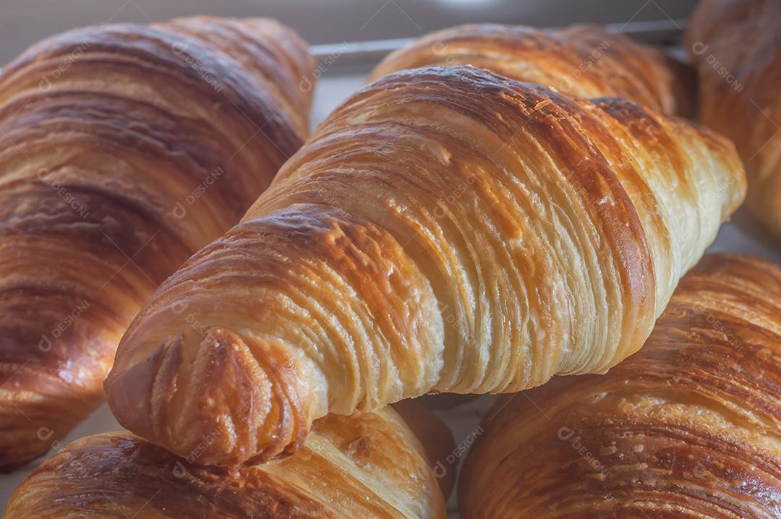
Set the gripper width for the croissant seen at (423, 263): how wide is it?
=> 6.7 centimeters
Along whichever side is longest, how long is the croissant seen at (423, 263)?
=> 14.0 centimeters
